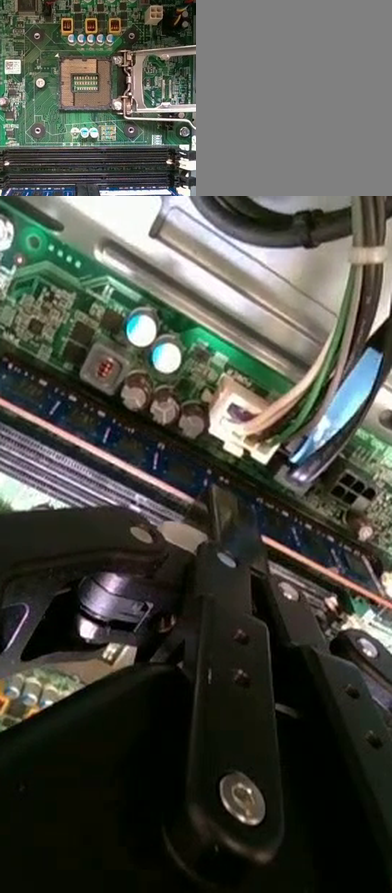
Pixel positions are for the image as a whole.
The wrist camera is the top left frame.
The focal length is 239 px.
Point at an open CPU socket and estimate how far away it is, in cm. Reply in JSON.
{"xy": [86, 81], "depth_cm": 19.0}
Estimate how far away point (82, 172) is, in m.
0.188
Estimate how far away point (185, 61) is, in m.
0.190
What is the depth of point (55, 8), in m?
0.188
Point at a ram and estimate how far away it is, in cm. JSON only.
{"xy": [141, 193], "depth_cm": 17.6}
